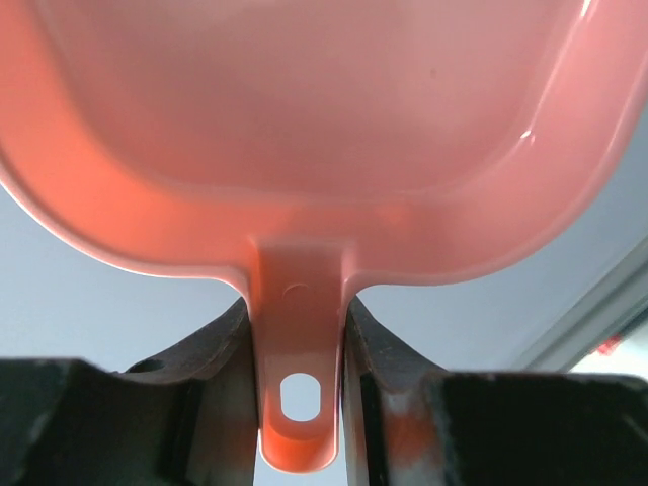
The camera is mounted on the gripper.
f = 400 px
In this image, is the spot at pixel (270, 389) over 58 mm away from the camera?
yes
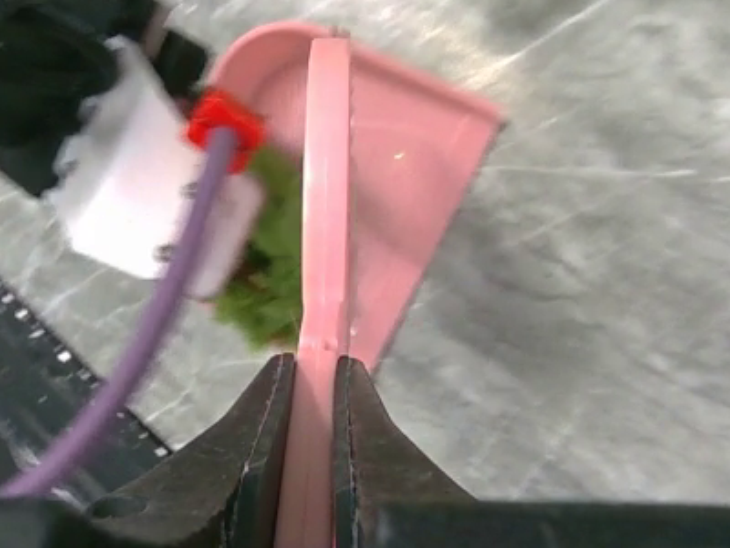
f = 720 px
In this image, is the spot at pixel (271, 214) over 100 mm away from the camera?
yes
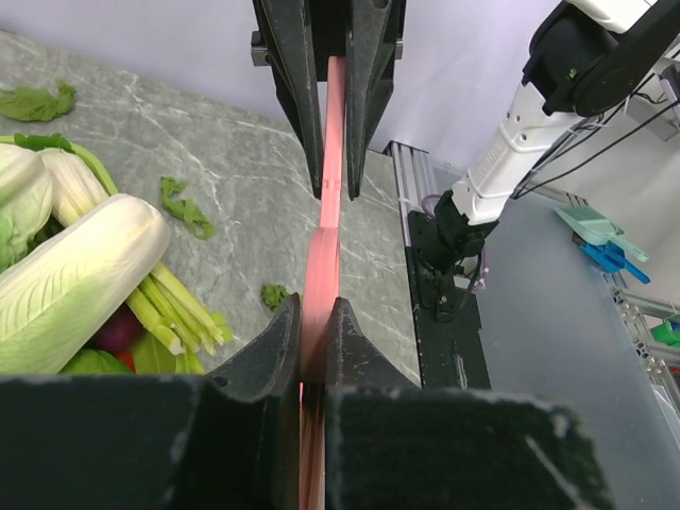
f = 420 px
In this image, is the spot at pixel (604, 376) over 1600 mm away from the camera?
no
